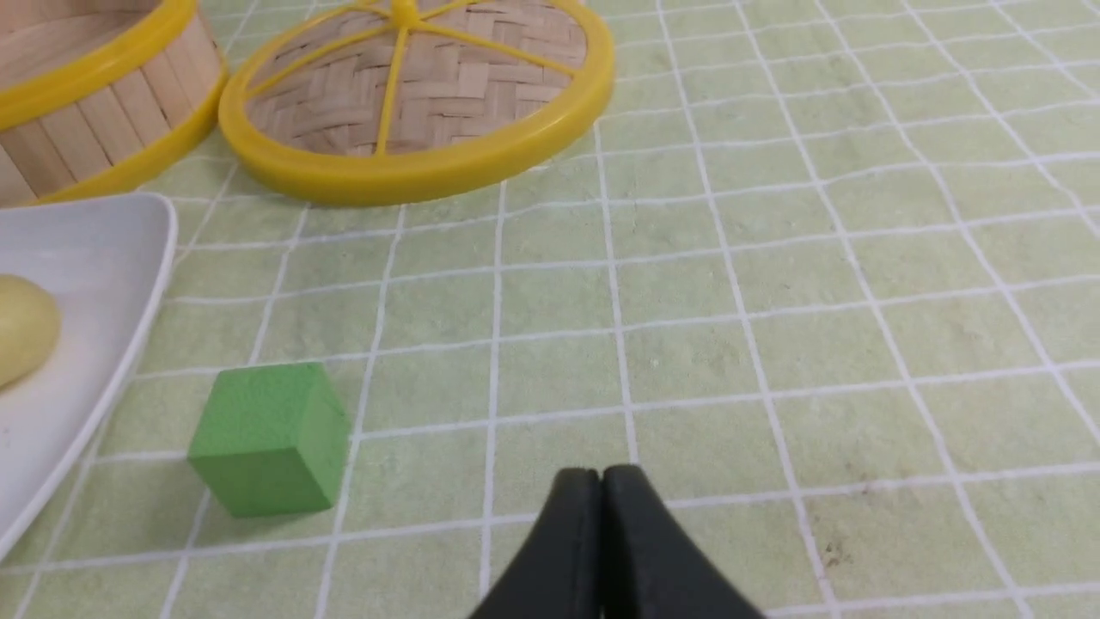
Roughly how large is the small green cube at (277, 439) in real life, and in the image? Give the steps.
Actual size ≈ 5.0 cm
Endpoints: (190, 446), (348, 434)
Size in pixels = √((348 - 190)² + (446 - 434)²) = 158 px
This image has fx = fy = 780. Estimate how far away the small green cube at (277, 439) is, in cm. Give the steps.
Distance = focal length · actual size / size in pixels = 780 · 5.0 / 158 = 24.7 cm
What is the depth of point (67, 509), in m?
0.270
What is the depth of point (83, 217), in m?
0.363
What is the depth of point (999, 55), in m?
0.416
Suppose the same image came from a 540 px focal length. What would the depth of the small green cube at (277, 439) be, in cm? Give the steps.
Distance = focal length · actual size / size in pixels = 540 · 5.0 / 158 = 17.1 cm
